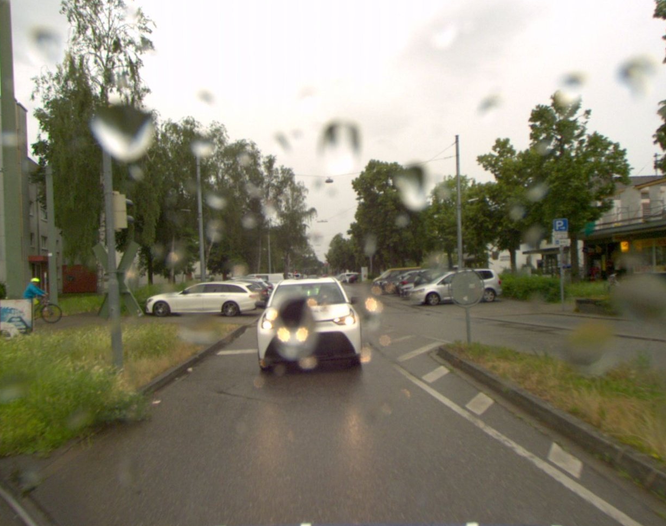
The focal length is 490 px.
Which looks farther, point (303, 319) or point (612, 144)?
point (612, 144)

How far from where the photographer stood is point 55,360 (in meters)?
7.79

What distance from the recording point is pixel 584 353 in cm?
997

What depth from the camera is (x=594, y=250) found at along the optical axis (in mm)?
37794

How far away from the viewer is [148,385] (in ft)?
23.6

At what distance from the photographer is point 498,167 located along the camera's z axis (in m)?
36.5

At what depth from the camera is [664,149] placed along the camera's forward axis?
18484mm

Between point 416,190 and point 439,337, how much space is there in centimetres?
4088

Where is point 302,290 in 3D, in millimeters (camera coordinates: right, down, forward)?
(-595, 534, 9199)

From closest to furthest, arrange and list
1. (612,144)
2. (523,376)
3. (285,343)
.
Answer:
(523,376), (285,343), (612,144)

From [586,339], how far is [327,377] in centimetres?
732

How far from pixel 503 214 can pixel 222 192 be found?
25.7 meters

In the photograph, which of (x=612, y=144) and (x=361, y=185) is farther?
(x=361, y=185)

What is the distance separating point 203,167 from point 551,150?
23569 mm

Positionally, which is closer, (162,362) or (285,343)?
(285,343)

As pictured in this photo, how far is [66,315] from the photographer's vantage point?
791 inches

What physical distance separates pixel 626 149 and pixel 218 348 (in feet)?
79.4

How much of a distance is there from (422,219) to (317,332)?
1744 inches

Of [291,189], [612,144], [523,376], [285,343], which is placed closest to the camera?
[523,376]

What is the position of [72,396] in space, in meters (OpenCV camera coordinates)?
(-2.70, 1.38, 4.89)

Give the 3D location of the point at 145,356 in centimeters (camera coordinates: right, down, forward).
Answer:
(-347, 173, 885)

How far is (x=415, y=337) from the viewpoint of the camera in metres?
12.5

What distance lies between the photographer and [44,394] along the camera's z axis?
5.52 metres
